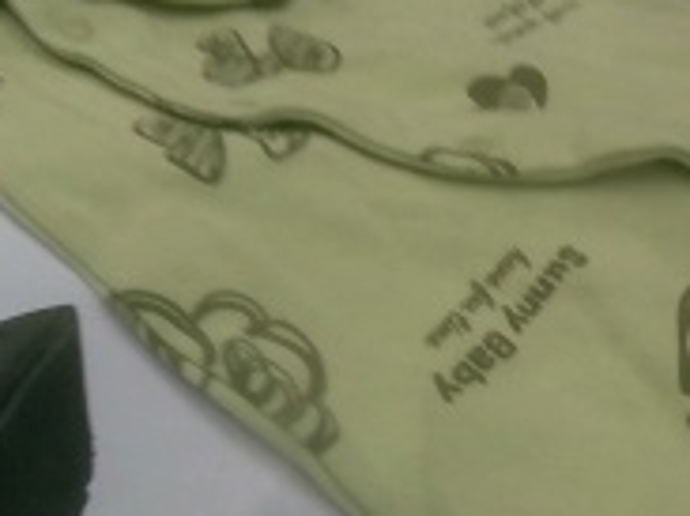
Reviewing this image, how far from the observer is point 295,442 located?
0.148 m

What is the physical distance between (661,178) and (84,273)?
13.7 centimetres

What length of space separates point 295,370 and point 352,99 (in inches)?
3.51

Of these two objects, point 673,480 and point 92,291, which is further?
point 92,291

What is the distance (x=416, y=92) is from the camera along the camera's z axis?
0.772 ft

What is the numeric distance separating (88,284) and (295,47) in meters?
0.107

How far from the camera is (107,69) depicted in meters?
0.221

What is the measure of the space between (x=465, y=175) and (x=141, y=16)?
0.380ft

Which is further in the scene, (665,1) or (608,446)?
(665,1)

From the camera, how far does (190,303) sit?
0.551 feet

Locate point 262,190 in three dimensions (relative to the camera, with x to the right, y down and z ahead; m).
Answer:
(-0.019, -0.015, 0.189)

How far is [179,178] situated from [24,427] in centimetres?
11.7

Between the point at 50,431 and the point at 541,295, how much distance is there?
12.2 centimetres

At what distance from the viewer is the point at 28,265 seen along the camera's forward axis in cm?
17.7

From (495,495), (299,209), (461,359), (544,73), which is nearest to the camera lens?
(495,495)

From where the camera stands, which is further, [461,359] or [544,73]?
[544,73]

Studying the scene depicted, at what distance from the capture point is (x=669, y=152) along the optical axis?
195 mm

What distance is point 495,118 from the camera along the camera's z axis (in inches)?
8.45

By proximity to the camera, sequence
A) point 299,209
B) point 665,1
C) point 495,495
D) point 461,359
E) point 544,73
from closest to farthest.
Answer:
point 495,495 < point 461,359 < point 299,209 < point 544,73 < point 665,1

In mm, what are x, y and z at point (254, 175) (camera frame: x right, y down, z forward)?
(-21, -19, 192)

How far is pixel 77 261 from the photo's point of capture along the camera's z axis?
0.177m

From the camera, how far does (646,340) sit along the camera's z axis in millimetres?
174

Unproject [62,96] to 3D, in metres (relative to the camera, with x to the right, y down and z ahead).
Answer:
(-0.073, -0.042, 0.212)
